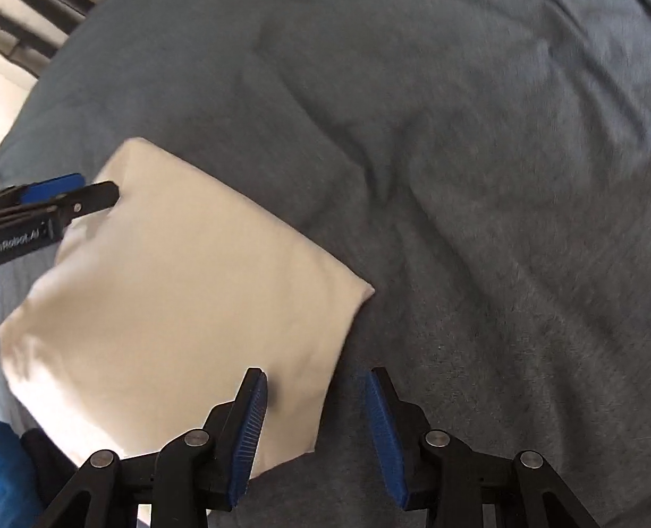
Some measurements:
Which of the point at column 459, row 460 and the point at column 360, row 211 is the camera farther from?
the point at column 360, row 211
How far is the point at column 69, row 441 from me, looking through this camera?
~13.1 cm
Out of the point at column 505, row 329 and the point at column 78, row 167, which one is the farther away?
the point at column 78, row 167
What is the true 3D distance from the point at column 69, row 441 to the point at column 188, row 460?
~15.3 cm
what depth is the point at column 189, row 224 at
~15.9 cm
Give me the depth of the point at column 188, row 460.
~6.1 cm
